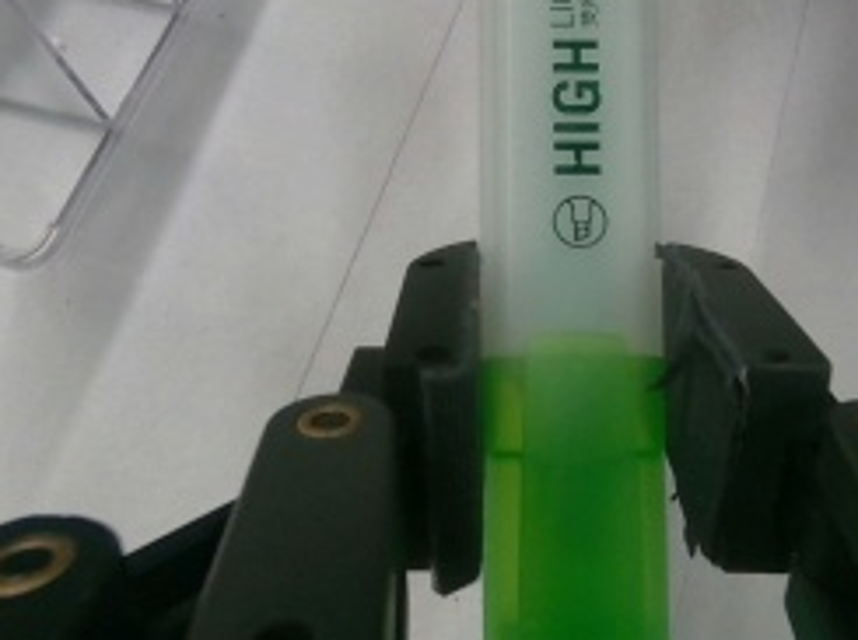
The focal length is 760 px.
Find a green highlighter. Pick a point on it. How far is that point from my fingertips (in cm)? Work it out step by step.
Where the fingertips would meet: at (552, 348), depth ≈ 10.8 cm
Green highlighter: at (572, 365), depth ≈ 8.9 cm
Ahead = object depth - fingertip depth = 8.9 - 10.8 = -1.9 cm
Right of the fingertips ≈ 0.2 cm
Down from the fingertips ≈ 0.3 cm
Straight-line distance = √(ahead² + right² + down²) = √((-1.9)² + 0.2² + 0.3²) = 1.9 cm
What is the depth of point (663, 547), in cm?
8.9
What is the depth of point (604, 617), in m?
0.087
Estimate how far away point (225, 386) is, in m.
0.173
